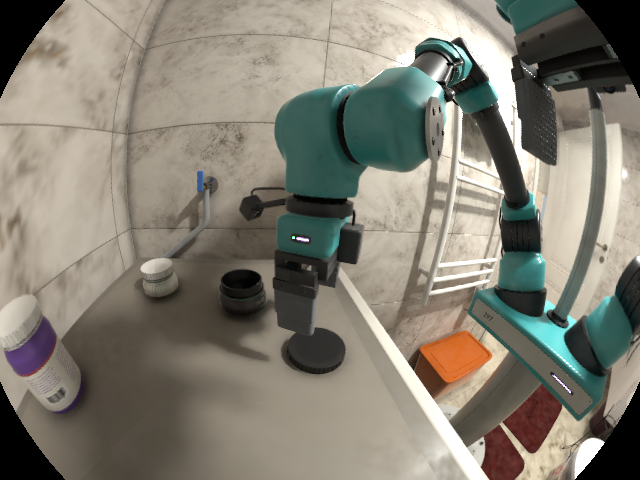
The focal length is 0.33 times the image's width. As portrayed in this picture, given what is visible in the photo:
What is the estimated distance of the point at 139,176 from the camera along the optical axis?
446 millimetres

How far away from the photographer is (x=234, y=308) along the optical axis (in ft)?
0.935

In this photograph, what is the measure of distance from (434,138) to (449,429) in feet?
0.896

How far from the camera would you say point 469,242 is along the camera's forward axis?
816 millimetres

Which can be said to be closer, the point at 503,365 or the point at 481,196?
the point at 503,365

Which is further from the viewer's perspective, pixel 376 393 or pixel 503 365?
pixel 503 365

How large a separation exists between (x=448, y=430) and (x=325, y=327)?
22.2 cm

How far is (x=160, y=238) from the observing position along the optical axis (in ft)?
1.713

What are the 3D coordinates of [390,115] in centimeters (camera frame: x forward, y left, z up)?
(11.4, -4.5, 8.0)

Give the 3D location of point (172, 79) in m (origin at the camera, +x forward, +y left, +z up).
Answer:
(0.375, 0.426, 0.464)

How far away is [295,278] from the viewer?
17.8 centimetres

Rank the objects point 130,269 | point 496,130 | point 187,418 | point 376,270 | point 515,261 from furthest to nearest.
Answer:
1. point 376,270
2. point 515,261
3. point 130,269
4. point 496,130
5. point 187,418

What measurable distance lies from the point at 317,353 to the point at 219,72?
688mm

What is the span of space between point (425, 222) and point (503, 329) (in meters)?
0.469

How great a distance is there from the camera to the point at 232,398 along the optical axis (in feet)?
0.534

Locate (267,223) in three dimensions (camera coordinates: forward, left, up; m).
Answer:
(0.589, 0.150, 0.047)

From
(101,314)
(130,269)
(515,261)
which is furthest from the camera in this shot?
(515,261)

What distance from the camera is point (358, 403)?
0.174 meters

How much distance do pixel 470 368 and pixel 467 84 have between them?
1.231 meters

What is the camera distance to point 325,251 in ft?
0.580

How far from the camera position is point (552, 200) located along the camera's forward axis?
1116 millimetres

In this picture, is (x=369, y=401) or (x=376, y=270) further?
(x=376, y=270)

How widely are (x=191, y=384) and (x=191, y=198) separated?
498mm
